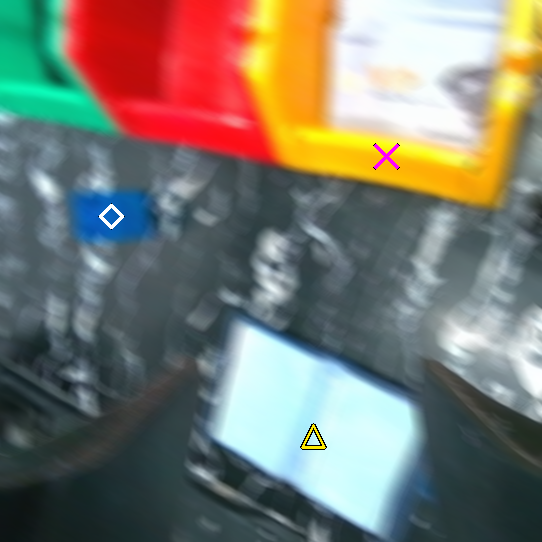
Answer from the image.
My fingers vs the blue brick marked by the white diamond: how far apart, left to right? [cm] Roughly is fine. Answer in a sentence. The TCP must translate sideways to align with the blue brick marked by the white diamond, by 13 cm to the left.
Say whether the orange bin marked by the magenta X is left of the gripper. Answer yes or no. No.
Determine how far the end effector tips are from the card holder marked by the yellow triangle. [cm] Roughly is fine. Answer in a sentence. Right now, the card holder marked by the yellow triangle is 21 cm from the gripper tips.
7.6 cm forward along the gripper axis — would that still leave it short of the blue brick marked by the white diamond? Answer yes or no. Yes.
